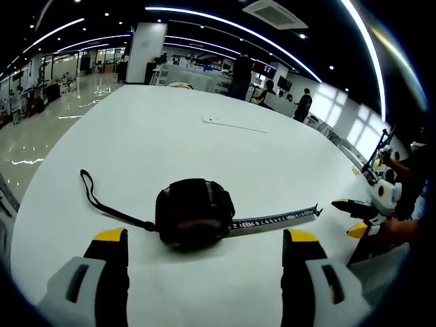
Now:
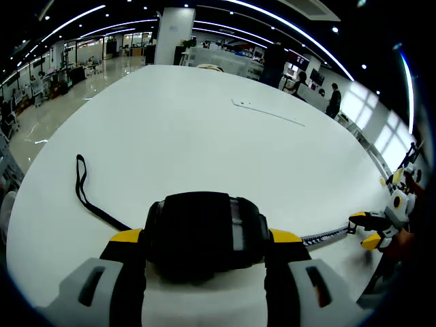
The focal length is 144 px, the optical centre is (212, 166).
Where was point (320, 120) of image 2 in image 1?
[288, 127]
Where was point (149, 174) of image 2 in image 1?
[145, 181]
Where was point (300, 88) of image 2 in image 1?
[267, 96]
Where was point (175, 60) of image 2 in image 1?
[146, 77]
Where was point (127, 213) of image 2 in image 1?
[134, 210]
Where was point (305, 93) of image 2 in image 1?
[272, 101]
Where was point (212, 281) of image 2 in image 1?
[204, 251]
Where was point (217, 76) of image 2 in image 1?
[187, 95]
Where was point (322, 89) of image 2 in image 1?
[290, 94]
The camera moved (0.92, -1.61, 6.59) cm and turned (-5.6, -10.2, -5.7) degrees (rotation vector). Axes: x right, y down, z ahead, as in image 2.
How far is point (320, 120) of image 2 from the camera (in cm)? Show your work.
Match in image 1: (288, 127)
Lens distortion: too large to triangulate
Estimated depth ≈ 65.9 cm
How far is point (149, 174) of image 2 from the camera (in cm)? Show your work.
Match in image 1: (145, 181)
Lens distortion: too large to triangulate
Estimated depth ≈ 16.9 cm
